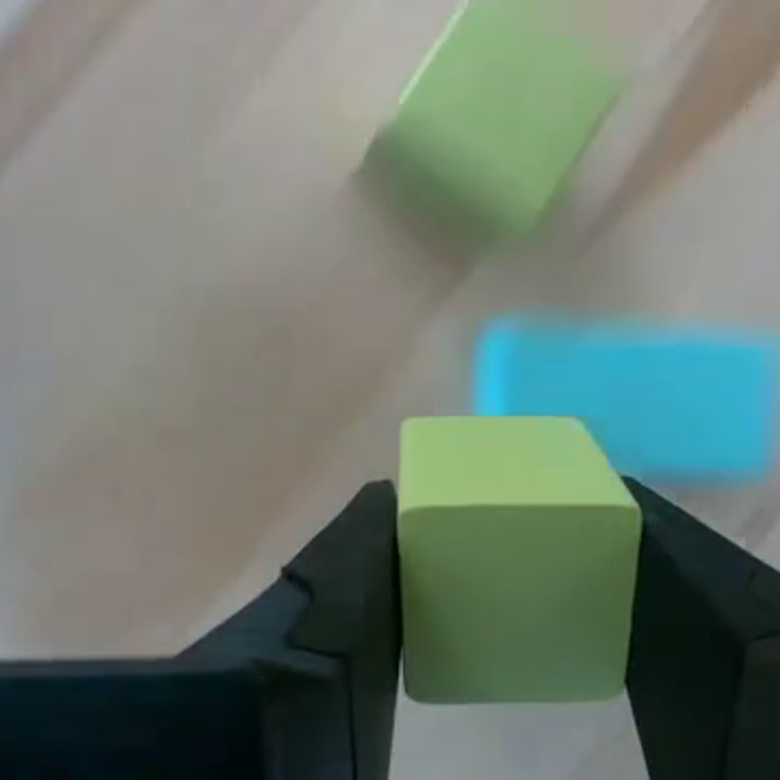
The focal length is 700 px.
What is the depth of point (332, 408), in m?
0.139
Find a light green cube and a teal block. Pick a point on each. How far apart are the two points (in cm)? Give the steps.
Light green cube: pixel (514, 557), depth: about 8.4 cm
Teal block: pixel (629, 399), depth: about 13.1 cm
Offset in the image plane: about 3.3 cm
Depth offset = 13.1 - 8.4 = 4.7 cm
Total distance = sqrt(offset in the image plane^2 + depth offset^2) = sqrt(3.3^2 + 4.7^2) = 5.7 cm
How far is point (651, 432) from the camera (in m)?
0.133
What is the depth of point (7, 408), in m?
0.124
